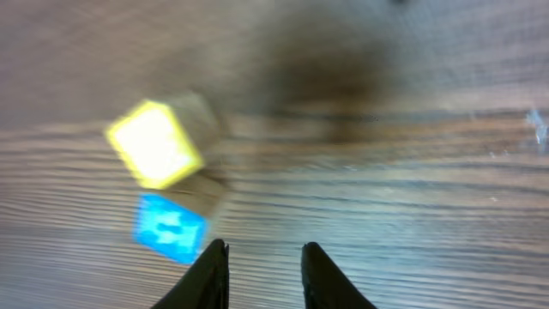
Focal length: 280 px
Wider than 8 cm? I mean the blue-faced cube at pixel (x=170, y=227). nope
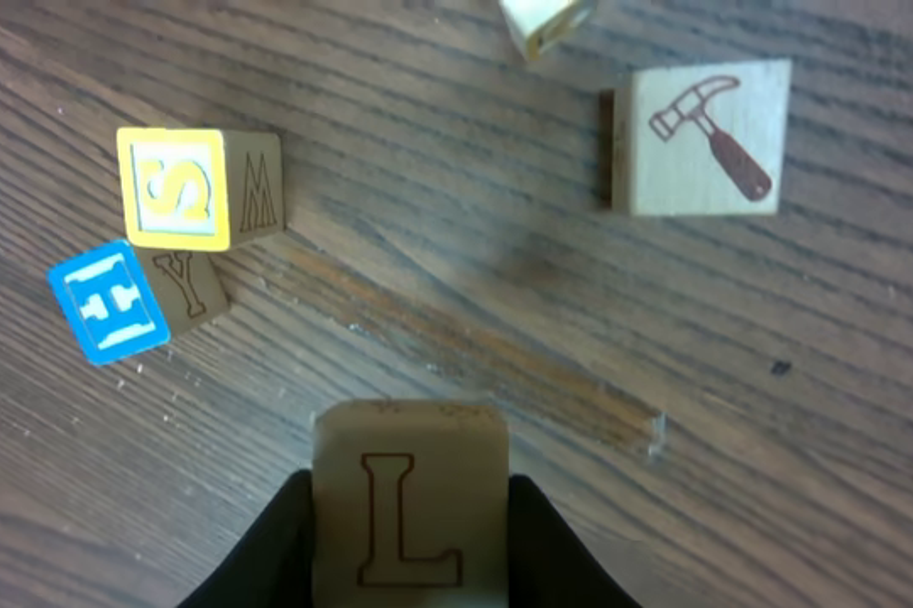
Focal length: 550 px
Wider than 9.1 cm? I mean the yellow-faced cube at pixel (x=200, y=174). nope
